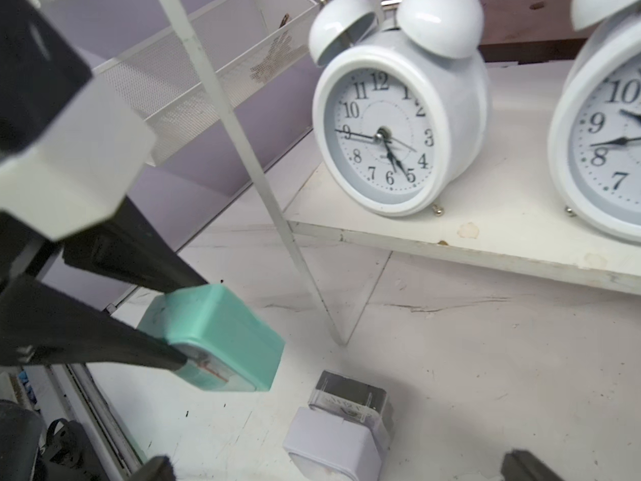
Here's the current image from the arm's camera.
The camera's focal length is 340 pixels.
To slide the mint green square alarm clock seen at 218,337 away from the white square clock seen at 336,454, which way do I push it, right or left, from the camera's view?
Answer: Left
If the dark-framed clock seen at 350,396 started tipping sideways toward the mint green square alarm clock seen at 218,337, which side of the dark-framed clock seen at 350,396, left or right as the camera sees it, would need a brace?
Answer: Left
